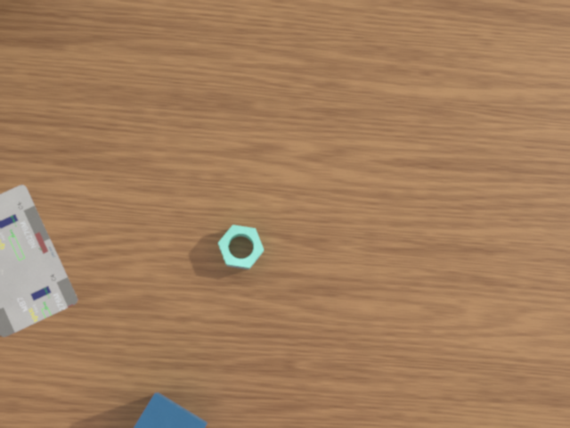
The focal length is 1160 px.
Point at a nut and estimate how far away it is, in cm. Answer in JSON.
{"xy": [247, 234], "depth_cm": 75.0}
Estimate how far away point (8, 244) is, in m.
0.754
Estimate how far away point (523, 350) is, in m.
0.763
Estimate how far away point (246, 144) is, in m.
0.773
